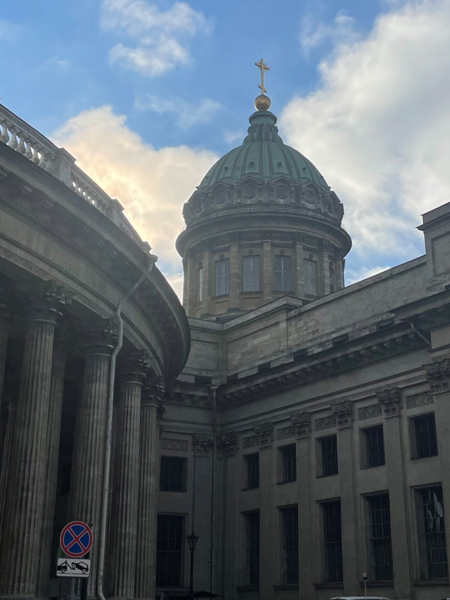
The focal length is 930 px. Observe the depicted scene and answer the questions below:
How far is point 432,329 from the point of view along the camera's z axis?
37.9m

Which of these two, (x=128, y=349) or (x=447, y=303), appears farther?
(x=447, y=303)

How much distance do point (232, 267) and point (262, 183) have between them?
6.87 metres

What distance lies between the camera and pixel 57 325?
26475mm

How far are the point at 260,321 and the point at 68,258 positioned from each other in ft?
93.7

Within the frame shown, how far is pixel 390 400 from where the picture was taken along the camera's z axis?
132 feet

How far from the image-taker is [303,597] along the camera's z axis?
1717 inches

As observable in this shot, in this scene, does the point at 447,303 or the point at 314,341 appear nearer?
the point at 447,303

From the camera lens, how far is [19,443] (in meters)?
23.6

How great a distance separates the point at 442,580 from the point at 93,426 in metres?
16.8

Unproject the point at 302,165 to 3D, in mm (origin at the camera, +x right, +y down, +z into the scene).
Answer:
(5932, -10260, 69974)

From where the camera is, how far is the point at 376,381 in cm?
4136

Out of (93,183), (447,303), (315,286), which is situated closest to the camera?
(93,183)

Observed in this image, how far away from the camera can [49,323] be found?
79.7ft

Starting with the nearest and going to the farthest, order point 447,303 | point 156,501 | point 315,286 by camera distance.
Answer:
point 447,303
point 156,501
point 315,286

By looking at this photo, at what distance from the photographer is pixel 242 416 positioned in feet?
165

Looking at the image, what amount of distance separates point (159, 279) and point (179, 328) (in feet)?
15.3

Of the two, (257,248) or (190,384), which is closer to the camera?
(190,384)

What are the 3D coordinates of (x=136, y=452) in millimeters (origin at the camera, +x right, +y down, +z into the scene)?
(-2858, 4894, 30640)

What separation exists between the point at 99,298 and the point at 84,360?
258cm

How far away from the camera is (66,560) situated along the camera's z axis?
15408 mm

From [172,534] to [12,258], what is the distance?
29219 millimetres

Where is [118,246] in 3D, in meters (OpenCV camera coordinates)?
(-3.09, -1.58, 27.04)
